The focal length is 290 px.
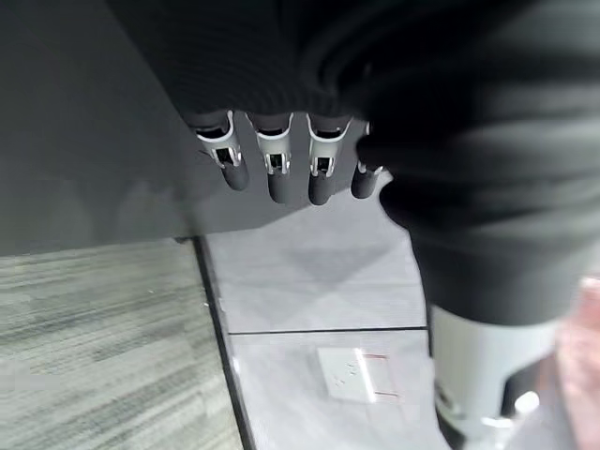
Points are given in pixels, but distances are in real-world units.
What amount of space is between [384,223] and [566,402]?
0.920ft

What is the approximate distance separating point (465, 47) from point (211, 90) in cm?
6.4

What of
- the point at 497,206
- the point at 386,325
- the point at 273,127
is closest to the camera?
the point at 497,206

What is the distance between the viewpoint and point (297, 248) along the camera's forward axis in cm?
55.8

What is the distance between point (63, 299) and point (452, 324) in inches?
27.57

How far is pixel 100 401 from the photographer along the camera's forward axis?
0.576 metres

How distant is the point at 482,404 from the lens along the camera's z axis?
85mm

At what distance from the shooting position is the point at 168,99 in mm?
165

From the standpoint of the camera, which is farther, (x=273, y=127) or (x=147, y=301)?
(x=147, y=301)

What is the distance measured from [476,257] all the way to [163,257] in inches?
29.43

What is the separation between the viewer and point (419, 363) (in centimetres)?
41.8

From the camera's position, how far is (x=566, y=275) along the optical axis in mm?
64

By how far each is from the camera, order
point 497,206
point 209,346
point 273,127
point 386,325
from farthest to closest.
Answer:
1. point 209,346
2. point 386,325
3. point 273,127
4. point 497,206

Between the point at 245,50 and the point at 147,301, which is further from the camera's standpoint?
the point at 147,301

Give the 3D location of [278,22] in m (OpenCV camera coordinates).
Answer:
(-0.005, -0.042, 0.057)

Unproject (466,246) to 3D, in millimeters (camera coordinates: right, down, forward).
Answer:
(34, 1, 63)

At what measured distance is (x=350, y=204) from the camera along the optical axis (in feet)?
1.546

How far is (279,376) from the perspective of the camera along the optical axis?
62.5 cm

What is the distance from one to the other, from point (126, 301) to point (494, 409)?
0.712 m

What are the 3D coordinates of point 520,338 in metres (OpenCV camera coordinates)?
(0.052, 0.023, 0.071)

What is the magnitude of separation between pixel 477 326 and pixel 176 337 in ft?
2.447

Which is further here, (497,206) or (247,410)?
(247,410)

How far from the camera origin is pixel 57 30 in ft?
0.367
